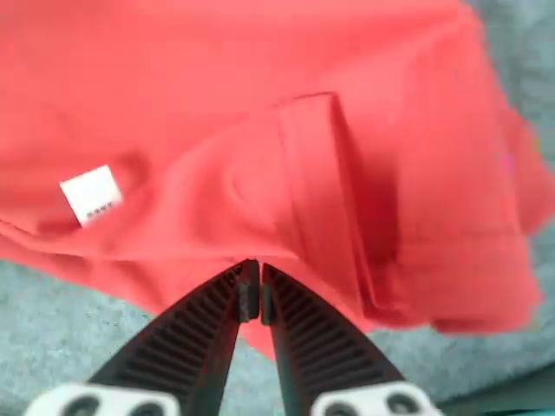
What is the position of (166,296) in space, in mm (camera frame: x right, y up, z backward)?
(-52, -39, -172)

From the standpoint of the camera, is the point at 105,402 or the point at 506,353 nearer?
the point at 105,402

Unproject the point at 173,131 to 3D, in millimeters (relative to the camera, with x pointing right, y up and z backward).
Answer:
(-41, 28, -141)

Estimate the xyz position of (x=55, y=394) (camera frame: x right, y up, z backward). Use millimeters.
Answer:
(-41, -33, -69)

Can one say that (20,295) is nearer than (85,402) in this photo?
No

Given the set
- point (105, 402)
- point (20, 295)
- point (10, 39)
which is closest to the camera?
point (105, 402)

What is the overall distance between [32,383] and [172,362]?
19.0 cm

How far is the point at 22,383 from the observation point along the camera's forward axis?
0.22 m

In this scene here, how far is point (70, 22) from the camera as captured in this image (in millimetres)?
129

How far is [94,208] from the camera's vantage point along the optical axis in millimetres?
154

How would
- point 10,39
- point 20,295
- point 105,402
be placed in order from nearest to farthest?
1. point 105,402
2. point 10,39
3. point 20,295

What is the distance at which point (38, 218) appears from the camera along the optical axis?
0.501ft

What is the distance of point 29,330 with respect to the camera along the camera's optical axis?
0.652ft

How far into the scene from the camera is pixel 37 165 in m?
0.15

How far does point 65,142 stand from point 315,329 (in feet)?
0.37

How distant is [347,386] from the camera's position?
8.0 cm

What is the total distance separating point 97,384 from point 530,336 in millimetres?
189

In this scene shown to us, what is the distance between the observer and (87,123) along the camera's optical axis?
0.14 meters

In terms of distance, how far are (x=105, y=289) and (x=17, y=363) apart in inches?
3.61

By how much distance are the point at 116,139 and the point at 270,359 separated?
0.13 meters

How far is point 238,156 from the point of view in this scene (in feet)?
0.47

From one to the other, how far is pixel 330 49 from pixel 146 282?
0.12 meters

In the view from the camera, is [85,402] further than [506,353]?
No
